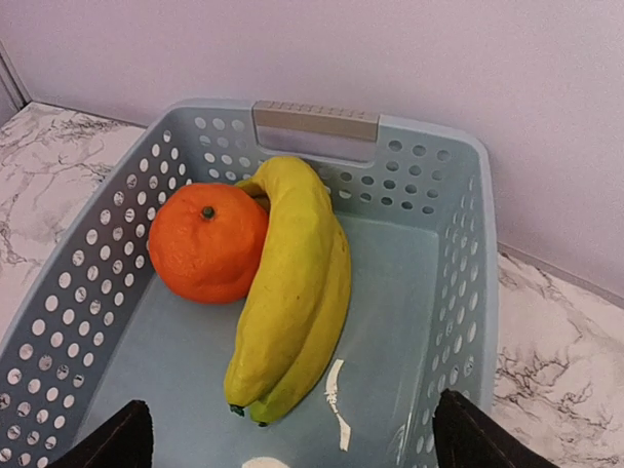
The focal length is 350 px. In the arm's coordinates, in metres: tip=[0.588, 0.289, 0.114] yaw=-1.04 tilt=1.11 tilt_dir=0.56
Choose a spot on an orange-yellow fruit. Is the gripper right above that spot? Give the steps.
Orange-yellow fruit: at (207, 233)
Where the gripper would land: (303, 447)
Error right in the picture ≈ -0.044 m
Error up in the picture ≈ 0.099 m
Picture right, in the arm's axes = (cos(yaw), sin(yaw)) = (cos(-1.04), sin(-1.04)) = (0.506, -0.862)
Picture up, in the arm's axes = (-sin(yaw), cos(yaw)) = (0.862, 0.506)
Move = error right * picture right + error up * picture up = -0.044 * (0.506, -0.862) + 0.099 * (0.862, 0.506) = (0.063, 0.088) m
New position = tip + move = (0.588, 0.289) + (0.063, 0.088) = (0.651, 0.377) m
Distance to move = sqrt(0.063^2 + 0.088^2) = 0.108 m
Lined up (within 0.02 m)? 0.108 >= 0.02, so no
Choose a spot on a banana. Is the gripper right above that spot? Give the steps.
Banana: at (280, 312)
Where the gripper would land: (303, 447)
Error right in the picture ≈ -0.006 m
Error up in the picture ≈ 0.053 m
Picture right, in the arm's axes = (cos(yaw), sin(yaw)) = (cos(-1.04), sin(-1.04)) = (0.506, -0.862)
Picture up, in the arm's axes = (-sin(yaw), cos(yaw)) = (0.862, 0.506)
Move = error right * picture right + error up * picture up = -0.006 * (0.506, -0.862) + 0.053 * (0.862, 0.506) = (0.043, 0.032) m
New position = tip + move = (0.588, 0.289) + (0.043, 0.032) = (0.631, 0.321) m
Distance to move = sqrt(0.043^2 + 0.032^2) = 0.054 m
Lined up (within 0.02 m)? 0.054 >= 0.02, so no
